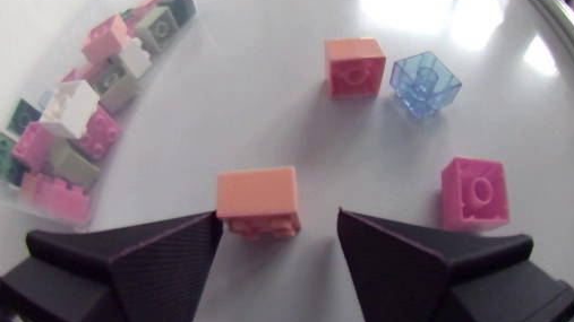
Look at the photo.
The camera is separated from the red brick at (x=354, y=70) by 5.2 inches.
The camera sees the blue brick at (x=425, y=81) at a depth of 4.9 inches.
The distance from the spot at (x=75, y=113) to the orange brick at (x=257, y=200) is 4.8 inches.
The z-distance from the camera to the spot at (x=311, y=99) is 6.0 inches.
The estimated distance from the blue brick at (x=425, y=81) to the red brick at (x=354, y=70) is 1.6 inches.
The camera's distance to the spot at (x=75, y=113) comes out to 4.4 inches.
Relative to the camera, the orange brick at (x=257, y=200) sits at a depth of 3.6 inches.
